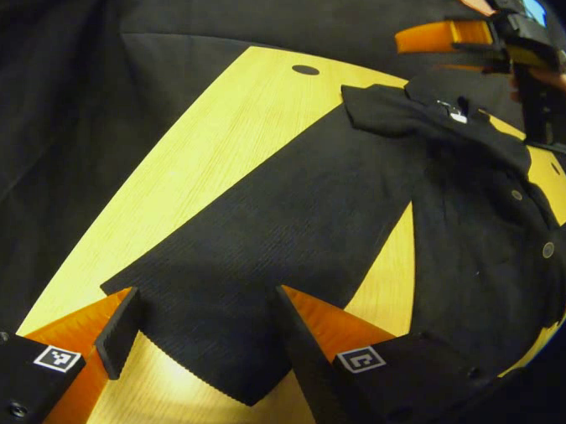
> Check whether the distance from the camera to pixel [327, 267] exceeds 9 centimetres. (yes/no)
yes
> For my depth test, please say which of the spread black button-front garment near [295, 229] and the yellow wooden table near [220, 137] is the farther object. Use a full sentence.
For the spread black button-front garment near [295, 229] versus the yellow wooden table near [220, 137], the deeper object is the yellow wooden table.
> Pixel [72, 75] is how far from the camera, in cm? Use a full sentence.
The depth of pixel [72, 75] is 36.7 centimetres.
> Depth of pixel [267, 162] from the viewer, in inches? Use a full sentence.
Along the camera's viewing axis, pixel [267, 162] is 9.0 inches out.
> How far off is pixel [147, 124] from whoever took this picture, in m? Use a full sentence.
Seen from the camera, pixel [147, 124] lies at a depth of 0.719 metres.
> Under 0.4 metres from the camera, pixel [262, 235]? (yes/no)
yes
